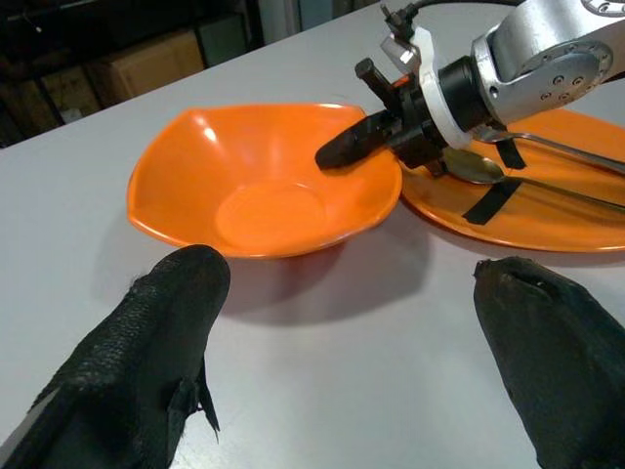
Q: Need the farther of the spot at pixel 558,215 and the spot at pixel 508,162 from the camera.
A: spot at pixel 508,162
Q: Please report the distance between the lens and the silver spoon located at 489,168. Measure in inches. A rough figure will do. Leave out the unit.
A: 14
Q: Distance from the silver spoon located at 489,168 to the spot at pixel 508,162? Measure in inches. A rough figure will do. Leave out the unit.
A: 1
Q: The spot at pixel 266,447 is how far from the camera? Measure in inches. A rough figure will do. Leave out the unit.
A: 8
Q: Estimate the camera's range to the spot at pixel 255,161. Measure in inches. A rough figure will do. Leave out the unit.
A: 14
